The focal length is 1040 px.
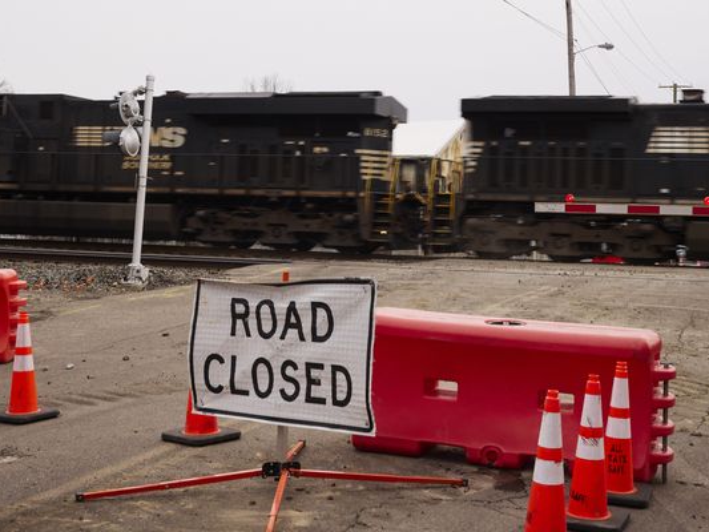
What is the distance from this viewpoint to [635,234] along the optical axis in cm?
1917

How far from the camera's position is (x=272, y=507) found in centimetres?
479

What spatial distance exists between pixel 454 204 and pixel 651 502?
1599 centimetres

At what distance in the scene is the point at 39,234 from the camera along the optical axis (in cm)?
2472

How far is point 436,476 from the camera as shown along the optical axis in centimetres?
541

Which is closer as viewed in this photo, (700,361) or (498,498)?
(498,498)

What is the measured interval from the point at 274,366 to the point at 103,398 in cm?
299

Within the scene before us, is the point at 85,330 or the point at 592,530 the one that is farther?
the point at 85,330

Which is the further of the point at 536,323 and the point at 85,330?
the point at 85,330

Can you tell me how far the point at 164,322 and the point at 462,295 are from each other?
411 centimetres

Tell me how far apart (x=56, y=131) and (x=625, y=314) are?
16.3 m

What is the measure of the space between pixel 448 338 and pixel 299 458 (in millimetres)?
1083

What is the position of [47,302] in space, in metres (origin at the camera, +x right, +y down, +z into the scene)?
(-3.97, 0.47, 13.72)

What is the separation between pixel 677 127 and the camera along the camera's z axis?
1905 cm

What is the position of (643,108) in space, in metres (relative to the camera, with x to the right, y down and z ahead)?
(5.45, -2.98, 19.39)

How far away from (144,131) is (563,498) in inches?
505

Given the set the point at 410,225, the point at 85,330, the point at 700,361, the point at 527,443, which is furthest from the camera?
the point at 410,225

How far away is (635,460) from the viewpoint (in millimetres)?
5216

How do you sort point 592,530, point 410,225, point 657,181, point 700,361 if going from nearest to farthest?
point 592,530
point 700,361
point 657,181
point 410,225

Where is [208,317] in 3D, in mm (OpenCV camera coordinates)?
(-729, 256, 5253)

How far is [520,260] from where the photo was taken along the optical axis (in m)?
19.8

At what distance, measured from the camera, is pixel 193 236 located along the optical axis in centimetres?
2333

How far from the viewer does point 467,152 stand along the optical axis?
20.4 metres
